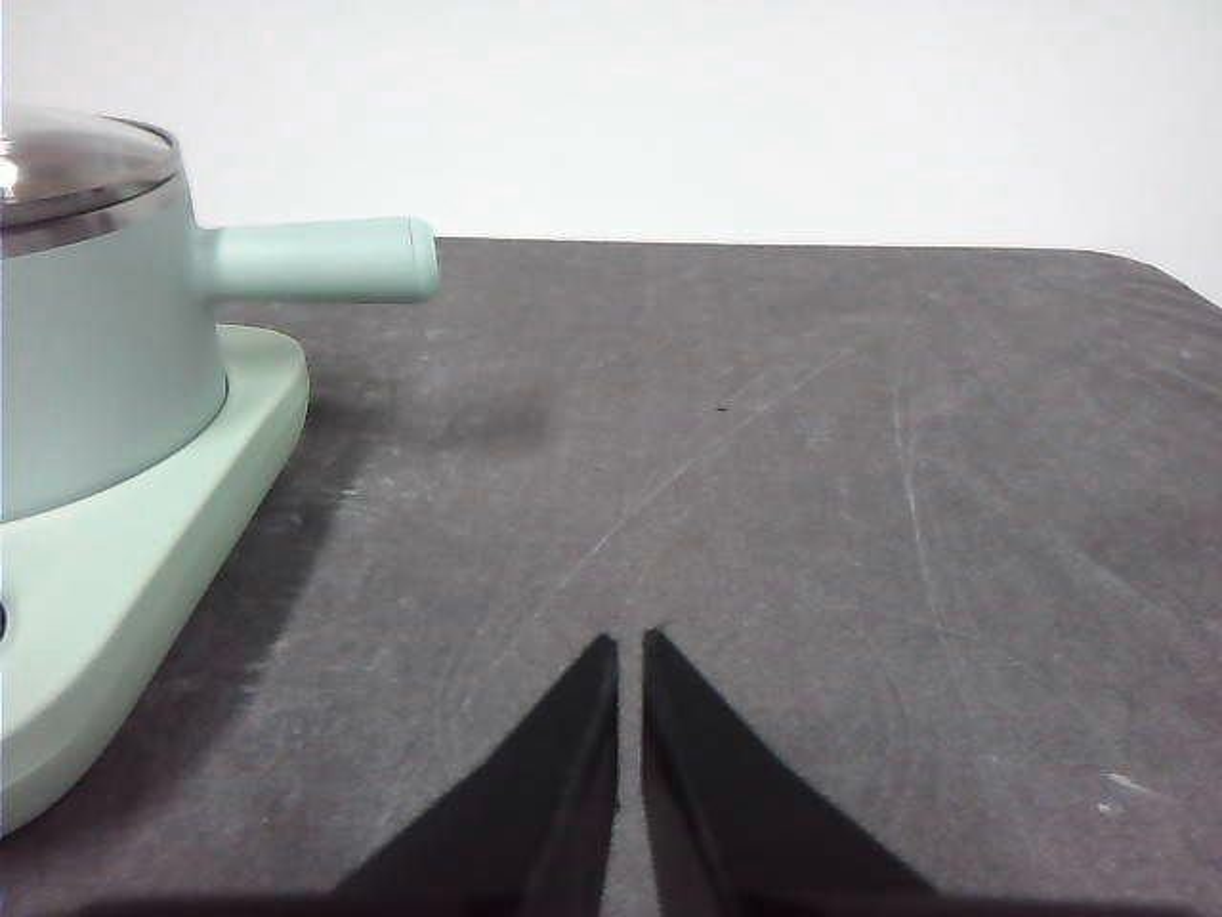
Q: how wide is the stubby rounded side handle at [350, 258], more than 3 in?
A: nope
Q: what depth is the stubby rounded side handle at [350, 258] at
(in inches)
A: Somewhere near 12.2 in.
